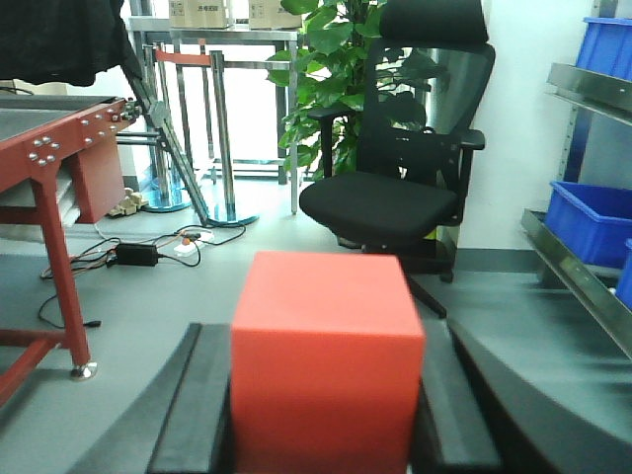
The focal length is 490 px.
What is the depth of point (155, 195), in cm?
285.0
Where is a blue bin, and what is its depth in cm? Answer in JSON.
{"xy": [606, 46], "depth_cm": 139.6}
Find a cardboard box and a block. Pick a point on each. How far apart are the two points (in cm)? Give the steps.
Cardboard box: at (267, 14), depth ~ 230.3 cm
Block: at (328, 340), depth ~ 7.6 cm
Gap across the image ~ 101.0 cm
Depth gap = 230.3 - 7.6 = 222.7 cm
Distance = sqrt(gap across the image**2 + depth gap**2) = sqrt(101.0**2 + 222.7**2) = 244.5 cm
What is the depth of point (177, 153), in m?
2.093
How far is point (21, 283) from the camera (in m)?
2.014
